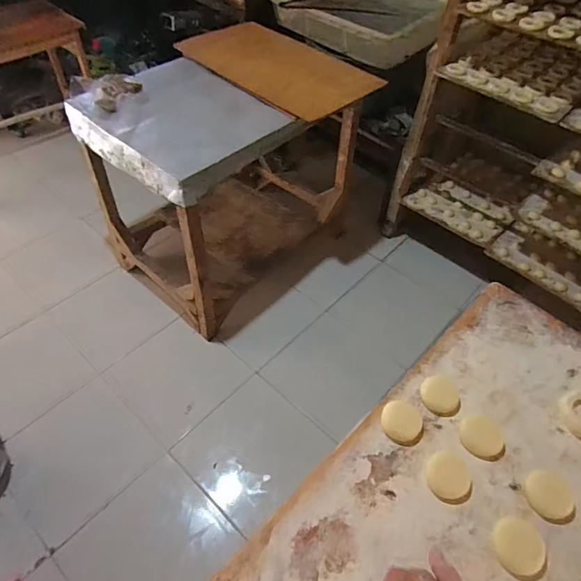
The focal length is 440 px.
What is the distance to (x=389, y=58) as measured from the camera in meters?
1.64

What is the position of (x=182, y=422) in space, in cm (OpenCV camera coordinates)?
(-36.5, 44.8, 147.6)

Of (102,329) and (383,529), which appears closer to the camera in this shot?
(383,529)

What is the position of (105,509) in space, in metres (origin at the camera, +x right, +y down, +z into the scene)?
(-0.558, 0.661, 1.312)

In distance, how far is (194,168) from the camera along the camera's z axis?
3.985 feet

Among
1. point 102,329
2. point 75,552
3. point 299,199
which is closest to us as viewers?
point 75,552

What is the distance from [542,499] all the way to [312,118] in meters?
1.27

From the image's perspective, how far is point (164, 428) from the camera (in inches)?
57.50

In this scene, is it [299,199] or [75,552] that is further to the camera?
[299,199]

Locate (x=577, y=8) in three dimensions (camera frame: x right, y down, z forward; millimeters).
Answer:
(844, -827, 1278)

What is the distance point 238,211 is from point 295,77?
0.59 metres

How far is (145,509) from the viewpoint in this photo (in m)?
1.33

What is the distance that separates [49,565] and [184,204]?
1.07 m

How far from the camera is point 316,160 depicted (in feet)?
7.83

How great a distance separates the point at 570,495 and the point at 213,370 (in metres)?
1.23

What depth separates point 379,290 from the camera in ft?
6.57

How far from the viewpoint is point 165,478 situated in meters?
1.38

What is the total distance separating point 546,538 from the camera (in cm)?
46.1

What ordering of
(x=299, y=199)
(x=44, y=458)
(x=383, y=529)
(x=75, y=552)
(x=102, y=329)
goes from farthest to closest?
(x=299, y=199)
(x=102, y=329)
(x=44, y=458)
(x=75, y=552)
(x=383, y=529)

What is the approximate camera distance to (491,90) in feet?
4.46

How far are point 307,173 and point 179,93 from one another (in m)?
1.08

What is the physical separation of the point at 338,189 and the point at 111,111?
0.95 metres

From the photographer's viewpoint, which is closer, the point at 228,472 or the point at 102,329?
the point at 228,472
